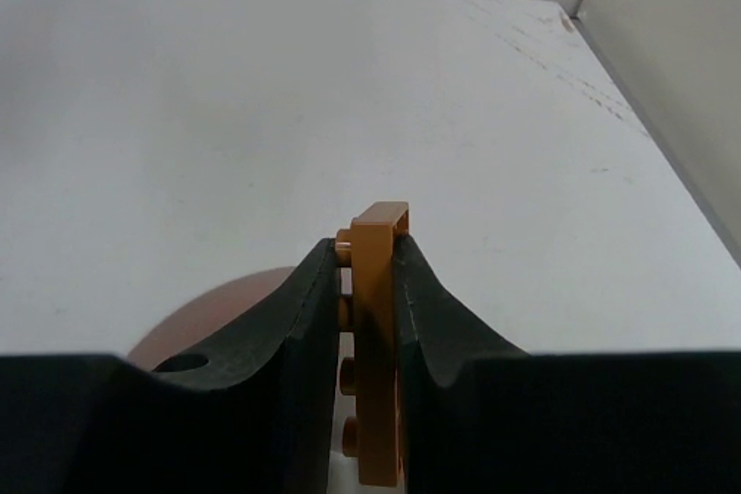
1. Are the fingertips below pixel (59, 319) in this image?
no
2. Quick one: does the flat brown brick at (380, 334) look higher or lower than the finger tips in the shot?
lower
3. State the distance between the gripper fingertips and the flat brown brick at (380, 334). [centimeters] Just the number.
2.4
